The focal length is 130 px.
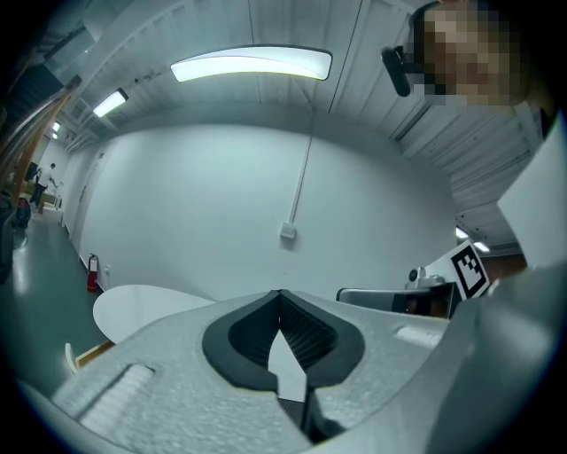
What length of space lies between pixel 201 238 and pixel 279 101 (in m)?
1.400

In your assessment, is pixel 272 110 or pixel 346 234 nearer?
pixel 346 234

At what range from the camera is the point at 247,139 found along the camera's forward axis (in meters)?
0.971

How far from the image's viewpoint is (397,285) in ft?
2.620

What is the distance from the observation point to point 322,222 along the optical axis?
0.863 metres

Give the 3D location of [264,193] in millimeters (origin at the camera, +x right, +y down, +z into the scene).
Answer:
(-124, -210, 894)

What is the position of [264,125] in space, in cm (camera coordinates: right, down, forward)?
(-15.6, -85.4, 99.5)

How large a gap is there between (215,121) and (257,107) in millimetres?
423

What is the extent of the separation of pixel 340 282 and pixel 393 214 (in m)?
0.685

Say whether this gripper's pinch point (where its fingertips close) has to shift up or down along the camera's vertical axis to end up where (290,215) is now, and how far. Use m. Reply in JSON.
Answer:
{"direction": "up", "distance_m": 0.115}

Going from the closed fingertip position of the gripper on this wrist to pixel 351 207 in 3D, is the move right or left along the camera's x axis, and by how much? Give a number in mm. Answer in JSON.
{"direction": "right", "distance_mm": 477}

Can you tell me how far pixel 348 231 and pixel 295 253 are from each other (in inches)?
15.40

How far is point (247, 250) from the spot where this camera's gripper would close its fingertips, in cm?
77.3

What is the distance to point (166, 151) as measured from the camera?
0.970 meters

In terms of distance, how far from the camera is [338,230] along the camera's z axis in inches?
33.71

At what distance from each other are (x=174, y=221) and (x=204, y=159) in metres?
0.554

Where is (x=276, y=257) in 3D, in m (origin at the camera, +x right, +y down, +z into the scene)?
(-0.036, 0.210, 0.831)

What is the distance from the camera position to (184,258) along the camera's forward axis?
82.1 centimetres

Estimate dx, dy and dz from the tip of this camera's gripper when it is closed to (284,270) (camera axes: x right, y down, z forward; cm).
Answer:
(0.6, 24.1, 70.9)

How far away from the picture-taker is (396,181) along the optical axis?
36.44 inches

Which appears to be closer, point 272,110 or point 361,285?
point 361,285

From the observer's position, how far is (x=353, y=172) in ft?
3.024

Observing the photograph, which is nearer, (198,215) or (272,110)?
(198,215)

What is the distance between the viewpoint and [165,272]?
31.35 inches

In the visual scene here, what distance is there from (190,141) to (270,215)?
106.9 centimetres
